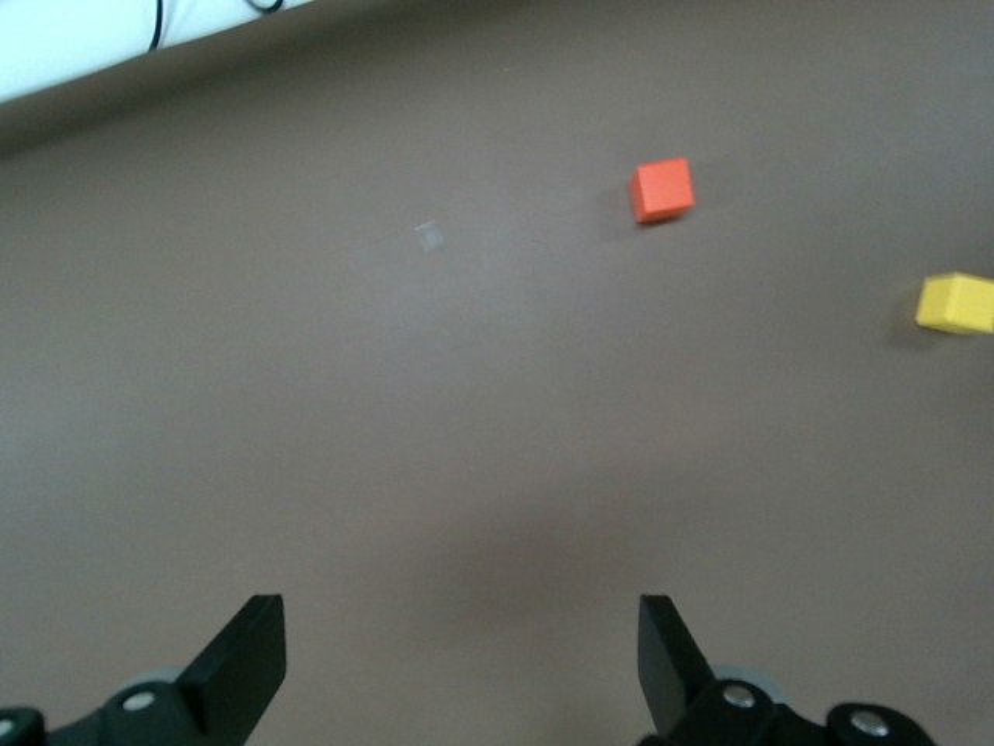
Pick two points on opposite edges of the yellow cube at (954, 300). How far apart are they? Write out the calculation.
Actual size ~ 6.4 cm
Opposite edges: (954, 272), (954, 333)
Apparent size = 333 - 272 = 61 px
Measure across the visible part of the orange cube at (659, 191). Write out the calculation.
Actual size ~ 6.3 cm
Opposite edges: (629, 196), (692, 186)
Apparent size = sqrt((692 - 629)**2 + (196 - 186)**2) = 64 px
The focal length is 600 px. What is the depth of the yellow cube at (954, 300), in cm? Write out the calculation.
Depth = focal length * actual size / apparent size = 600 * 6.4 / 61 = 63.0 cm
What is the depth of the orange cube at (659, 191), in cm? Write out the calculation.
Depth = focal length * actual size / apparent size = 600 * 6.3 / 64 = 59.1 cm
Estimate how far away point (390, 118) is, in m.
0.643
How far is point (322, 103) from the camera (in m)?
0.642
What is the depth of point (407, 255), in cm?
65.3
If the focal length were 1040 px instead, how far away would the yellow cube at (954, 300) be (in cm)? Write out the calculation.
Depth = focal length * actual size / apparent size = 1040 * 6.4 / 61 = 109.1 cm
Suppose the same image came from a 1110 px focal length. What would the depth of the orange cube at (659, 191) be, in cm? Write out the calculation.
Depth = focal length * actual size / apparent size = 1110 * 6.3 / 64 = 109.3 cm
